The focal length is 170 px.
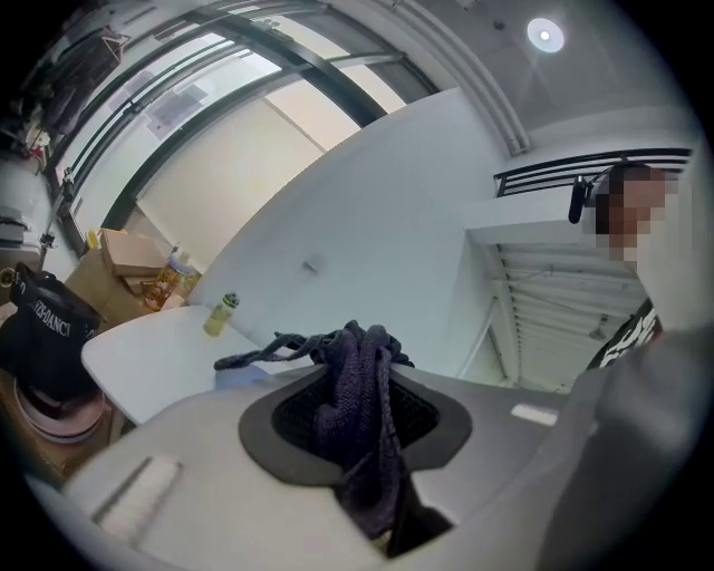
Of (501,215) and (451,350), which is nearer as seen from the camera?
(501,215)

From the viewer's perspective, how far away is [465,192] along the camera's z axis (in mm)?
1353

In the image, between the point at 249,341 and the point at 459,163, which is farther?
the point at 459,163

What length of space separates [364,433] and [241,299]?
2.679ft

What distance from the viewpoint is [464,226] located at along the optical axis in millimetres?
1353

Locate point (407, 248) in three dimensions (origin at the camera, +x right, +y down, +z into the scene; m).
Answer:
(0.373, -0.227, 1.077)

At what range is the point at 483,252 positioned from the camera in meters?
1.437

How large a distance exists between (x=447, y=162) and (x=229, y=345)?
2035mm

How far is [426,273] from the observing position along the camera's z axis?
1.171 m

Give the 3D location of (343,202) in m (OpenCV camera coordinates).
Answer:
(-0.048, -0.438, 0.870)

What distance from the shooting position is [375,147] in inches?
36.03

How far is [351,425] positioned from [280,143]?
58.87 inches

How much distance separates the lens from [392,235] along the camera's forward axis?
101.8 cm

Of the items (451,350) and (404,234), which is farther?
(451,350)

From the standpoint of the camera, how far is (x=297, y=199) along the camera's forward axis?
30.01 inches

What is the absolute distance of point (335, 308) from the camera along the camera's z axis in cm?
90.7

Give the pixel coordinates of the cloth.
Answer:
(360, 384)

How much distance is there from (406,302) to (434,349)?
1.933 ft
